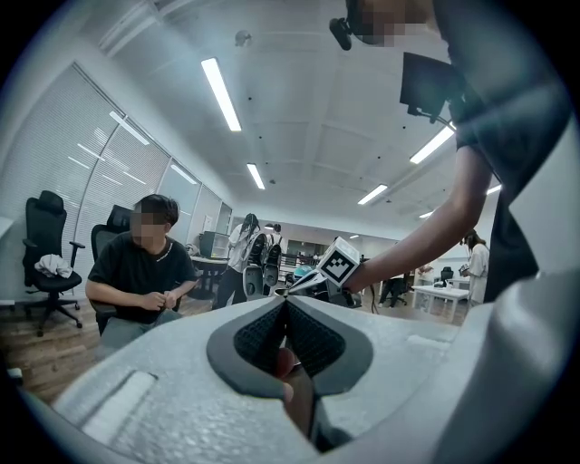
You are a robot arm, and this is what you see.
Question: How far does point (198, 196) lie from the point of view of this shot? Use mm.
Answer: I'd say 2853 millimetres.

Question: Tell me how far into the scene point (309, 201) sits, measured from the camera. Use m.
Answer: 4.806 metres.

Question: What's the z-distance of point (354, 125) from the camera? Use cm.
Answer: 223.7 centimetres.

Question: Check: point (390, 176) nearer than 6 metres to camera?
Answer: Yes.

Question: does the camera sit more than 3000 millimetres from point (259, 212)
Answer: Yes.

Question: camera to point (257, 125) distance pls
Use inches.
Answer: That's 103.9 inches.

